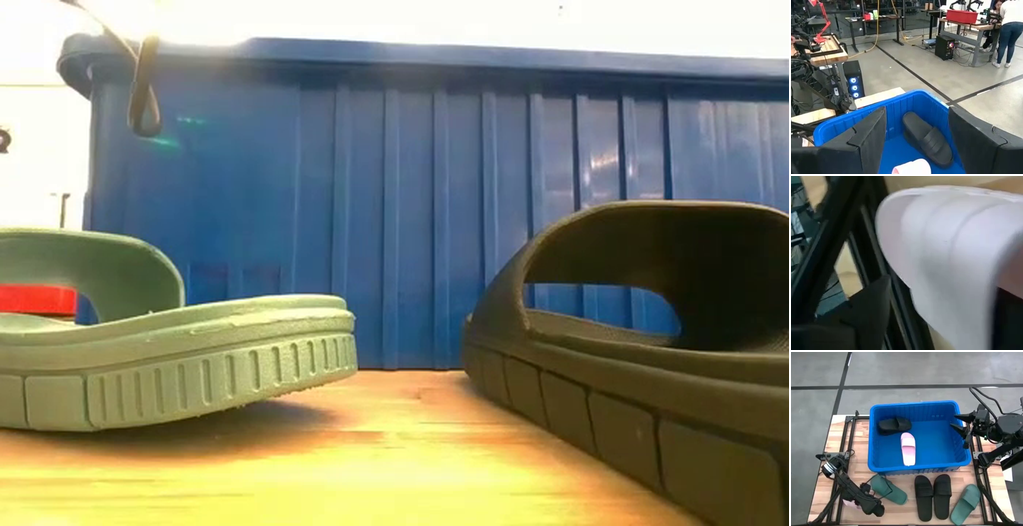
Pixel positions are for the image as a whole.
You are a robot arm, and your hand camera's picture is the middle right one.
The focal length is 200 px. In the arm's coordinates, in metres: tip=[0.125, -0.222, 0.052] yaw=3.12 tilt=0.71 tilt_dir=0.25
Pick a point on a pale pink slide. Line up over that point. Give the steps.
Pale pink slide: at (972, 253)
Going straight down, the gripper lands at: (929, 283)
Error right in the image ≈ 0.022 m
Error up in the image ≈ 0.030 m
Image right, in the arm's axes = (cos(yaw), sin(yaw)) = (cos(3.12), sin(3.12)) = (-1.000, 0.022)
Image up, in the arm's axes = (-sin(yaw), cos(yaw)) = (-0.022, -1.000)
Move = error right * image right + error up * image up = 0.022 * (-1.000, 0.022) + 0.030 * (-0.022, -1.000) = (-0.023, -0.030) m
Target = tip + move = (0.125, -0.222) + (-0.023, -0.030) = (0.102, -0.252) m
Distance to move = sqrt((-0.023)^2 + (-0.030)^2) = 0.038 m
Lined up before the move (within 0.02 m)? 0.038 >= 0.02, so no
